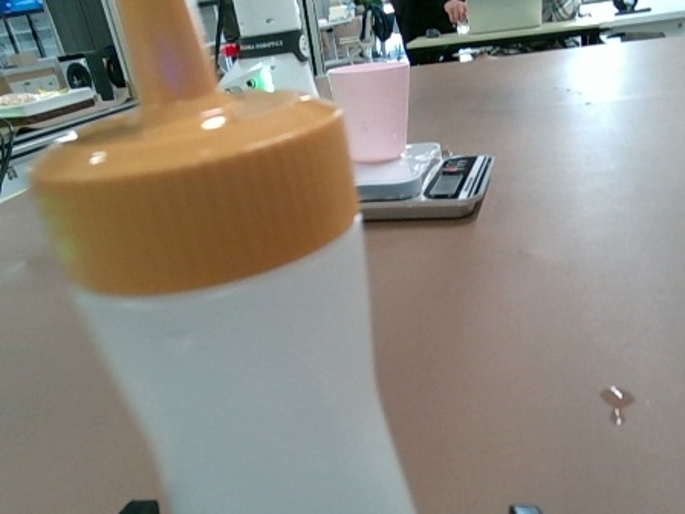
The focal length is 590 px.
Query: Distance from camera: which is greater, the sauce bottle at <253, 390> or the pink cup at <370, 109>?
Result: The pink cup.
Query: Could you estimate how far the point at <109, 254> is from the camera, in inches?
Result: Around 3.3 in.
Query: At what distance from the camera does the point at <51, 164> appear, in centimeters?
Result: Around 8.9 cm.
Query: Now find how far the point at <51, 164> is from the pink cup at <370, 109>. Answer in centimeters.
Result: Around 47.1 cm.
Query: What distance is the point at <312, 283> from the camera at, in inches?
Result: Around 3.7 in.
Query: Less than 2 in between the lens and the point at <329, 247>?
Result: No.
